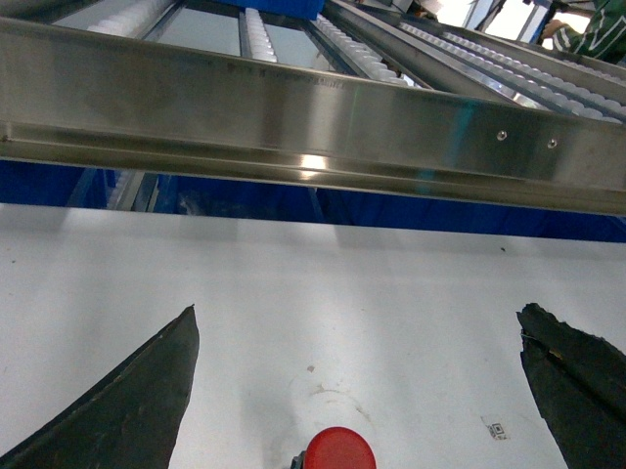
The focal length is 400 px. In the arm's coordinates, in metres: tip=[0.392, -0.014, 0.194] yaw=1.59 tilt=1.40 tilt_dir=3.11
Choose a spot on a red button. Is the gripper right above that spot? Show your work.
Red button: at (337, 448)
Going straight down, the gripper lands: below the image
Error right in the image ≈ 0.027 m
Error up in the image ≈ 0.022 m
Image right, in the arm's axes = (cos(yaw), sin(yaw)) = (cos(1.59), sin(1.59)) = (-0.019, 1.000)
Image up, in the arm's axes = (-sin(yaw), cos(yaw)) = (-1.000, -0.019)
Move = error right × image right + error up × image up = 0.027 × (-0.019, 1.000) + 0.022 × (-1.000, -0.019) = (-0.023, 0.027) m
Goal = tip + move = (0.392, -0.014) + (-0.023, 0.027) = (0.369, 0.013) m
Length of the move = √((-0.023)² + 0.027²) = 0.035 m
Lined up (within 0.02 m)? 0.035 ≥ 0.02, so no
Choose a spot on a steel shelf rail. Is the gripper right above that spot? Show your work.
Steel shelf rail: at (90, 100)
Going straight down, the gripper lands: below the image
Error right in the image ≈ -0.154 m
Error up in the image ≈ 0.207 m
Image right, in the arm's axes = (cos(yaw), sin(yaw)) = (cos(1.59), sin(1.59)) = (-0.019, 1.000)
Image up, in the arm's axes = (-sin(yaw), cos(yaw)) = (-1.000, -0.019)
Move = error right × image right + error up × image up = -0.154 × (-0.019, 1.000) + 0.207 × (-1.000, -0.019) = (-0.204, -0.158) m
Goal = tip + move = (0.392, -0.014) + (-0.204, -0.158) = (0.188, -0.172) m
Length of the move = √((-0.204)² + (-0.158)²) = 0.258 m
Lined up (within 0.02 m)? 0.258 ≥ 0.02, so no
